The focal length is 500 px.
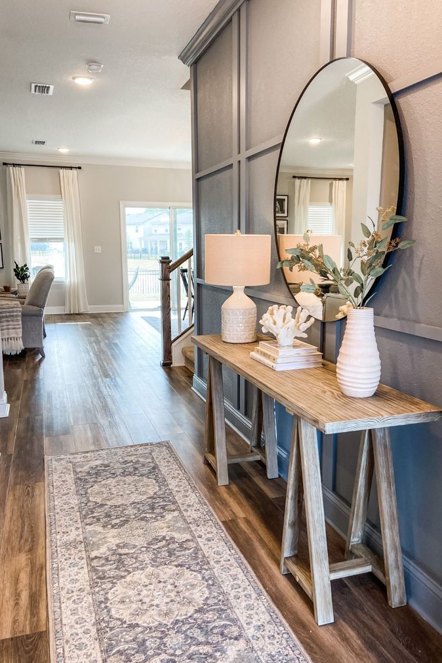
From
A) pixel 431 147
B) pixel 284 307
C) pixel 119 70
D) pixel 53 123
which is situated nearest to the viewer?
pixel 431 147

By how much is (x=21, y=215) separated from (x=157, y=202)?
94.0 inches

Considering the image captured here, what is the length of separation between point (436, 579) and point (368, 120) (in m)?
1.56

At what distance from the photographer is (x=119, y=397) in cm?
410

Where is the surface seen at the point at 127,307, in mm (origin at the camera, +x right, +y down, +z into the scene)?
(-1744, -451, 9431)

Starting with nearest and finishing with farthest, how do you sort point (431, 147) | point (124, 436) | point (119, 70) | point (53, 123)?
point (431, 147) → point (124, 436) → point (119, 70) → point (53, 123)

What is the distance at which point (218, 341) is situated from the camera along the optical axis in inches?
103

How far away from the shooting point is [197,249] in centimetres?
419

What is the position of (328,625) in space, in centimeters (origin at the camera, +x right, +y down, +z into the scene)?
(34, 94, 159)

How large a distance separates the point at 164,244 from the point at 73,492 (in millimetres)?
7572

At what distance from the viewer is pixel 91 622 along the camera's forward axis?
1.60 meters

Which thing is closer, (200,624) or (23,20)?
(200,624)

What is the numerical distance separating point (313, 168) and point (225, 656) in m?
1.87

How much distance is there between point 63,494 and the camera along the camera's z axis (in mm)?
2469

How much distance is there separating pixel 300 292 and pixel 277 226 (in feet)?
1.42

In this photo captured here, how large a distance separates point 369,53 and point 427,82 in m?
0.37

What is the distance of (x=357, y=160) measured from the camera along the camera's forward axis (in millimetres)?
1900

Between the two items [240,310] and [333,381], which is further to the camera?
[240,310]

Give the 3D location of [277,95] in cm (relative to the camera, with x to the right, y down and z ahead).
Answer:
(29, -120, 257)

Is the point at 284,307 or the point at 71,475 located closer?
the point at 284,307

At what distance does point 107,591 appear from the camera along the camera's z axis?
176 centimetres

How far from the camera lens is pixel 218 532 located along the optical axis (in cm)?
212

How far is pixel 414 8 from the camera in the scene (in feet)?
5.17
